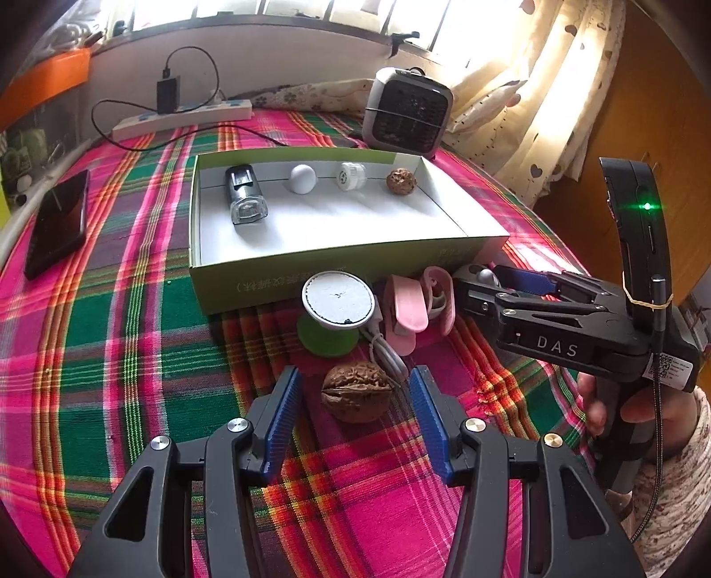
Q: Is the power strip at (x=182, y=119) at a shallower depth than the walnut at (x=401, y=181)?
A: no
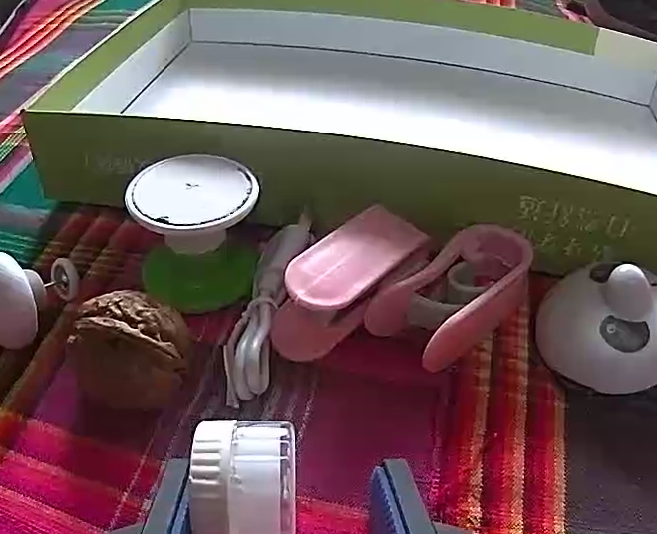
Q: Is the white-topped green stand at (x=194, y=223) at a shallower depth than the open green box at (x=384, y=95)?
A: yes
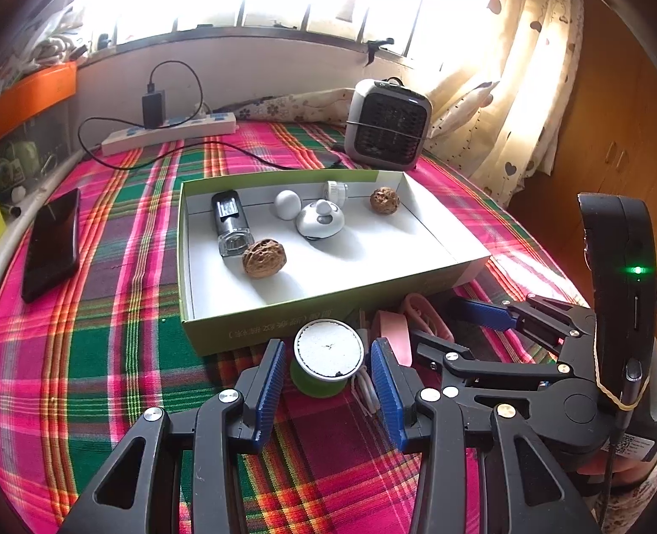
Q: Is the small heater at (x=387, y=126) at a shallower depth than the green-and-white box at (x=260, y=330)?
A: no
